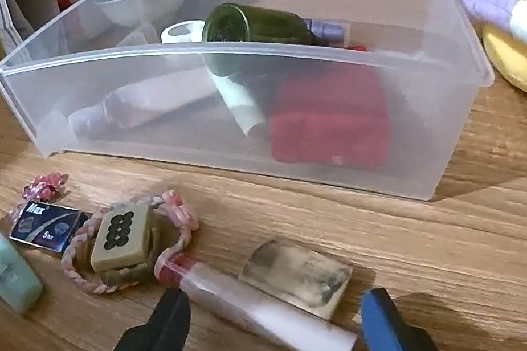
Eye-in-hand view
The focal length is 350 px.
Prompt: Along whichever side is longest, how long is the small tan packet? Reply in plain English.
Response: 4 centimetres.

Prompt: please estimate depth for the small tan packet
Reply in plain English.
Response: Depth: 13 centimetres.

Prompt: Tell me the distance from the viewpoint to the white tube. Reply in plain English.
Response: 12 centimetres or so.

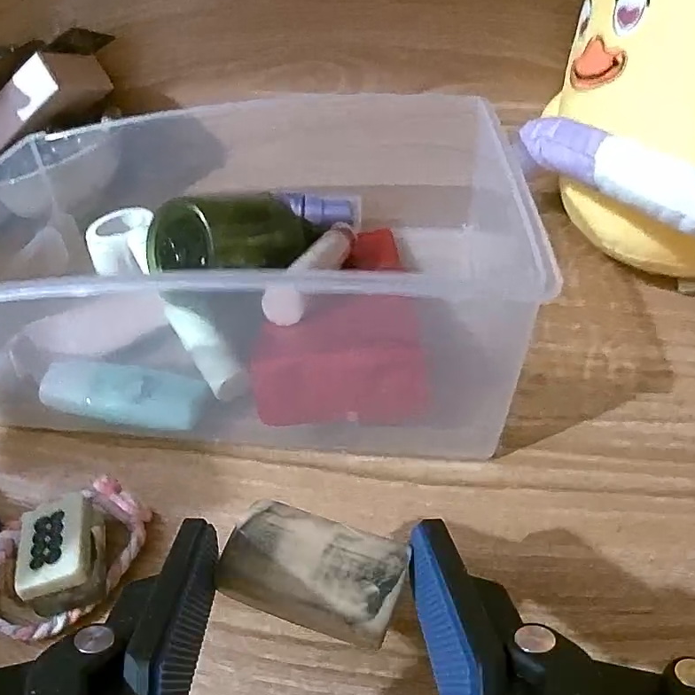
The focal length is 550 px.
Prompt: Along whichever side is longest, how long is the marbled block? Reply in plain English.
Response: 4 centimetres.

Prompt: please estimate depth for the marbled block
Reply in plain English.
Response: Depth: 11 centimetres.

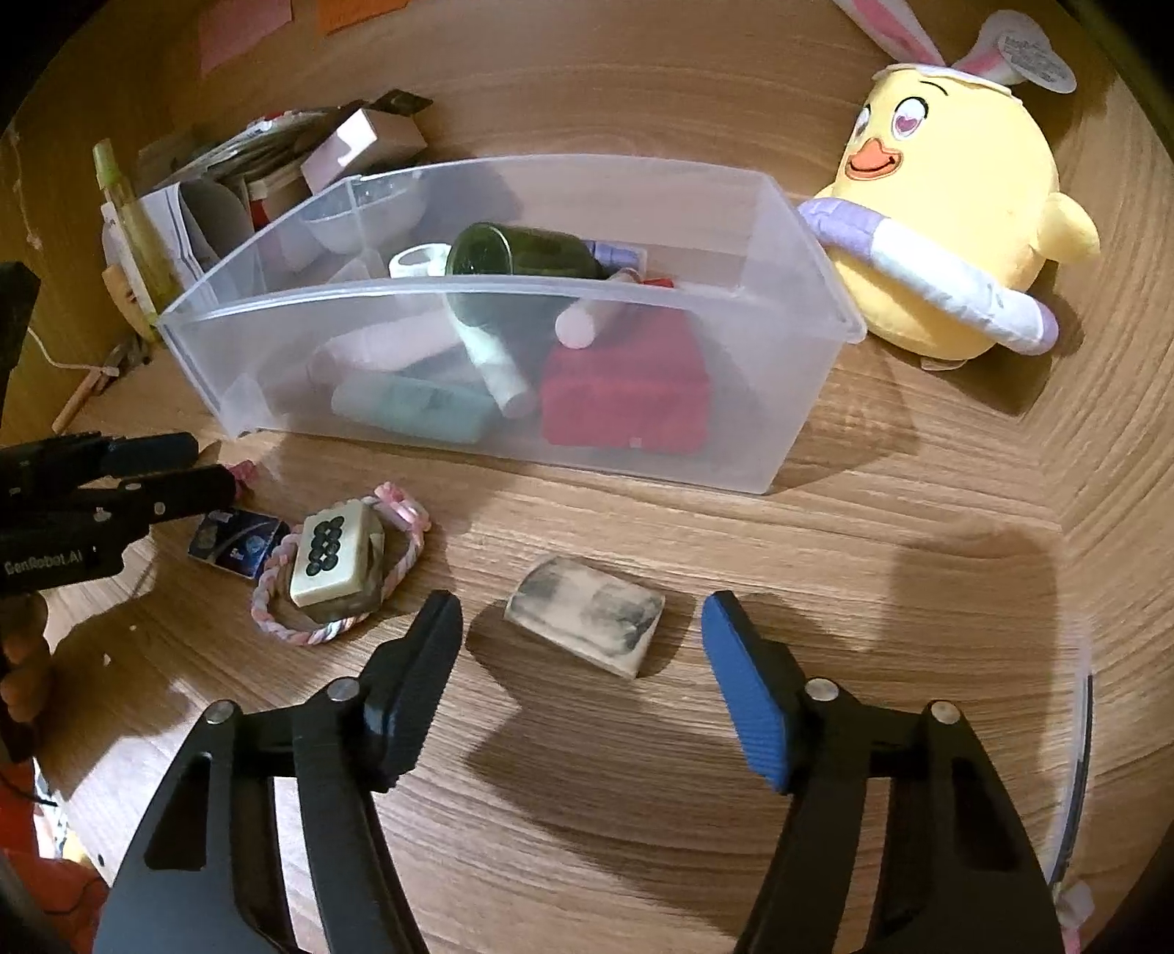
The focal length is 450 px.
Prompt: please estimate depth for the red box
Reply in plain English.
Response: Depth: 12 centimetres.

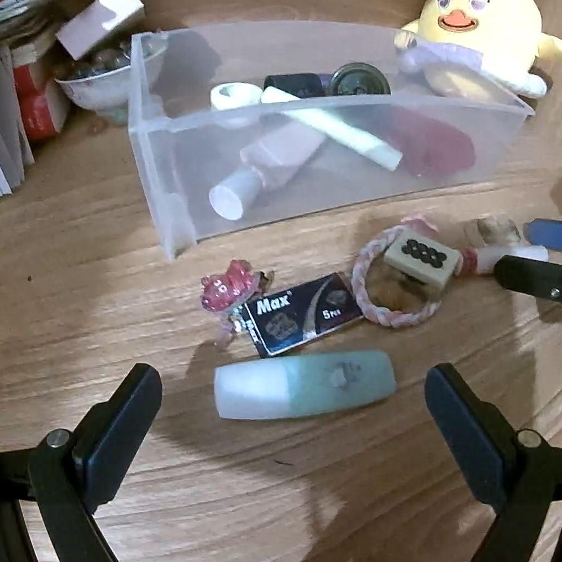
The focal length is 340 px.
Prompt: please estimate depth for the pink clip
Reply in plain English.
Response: Depth: 15 centimetres.

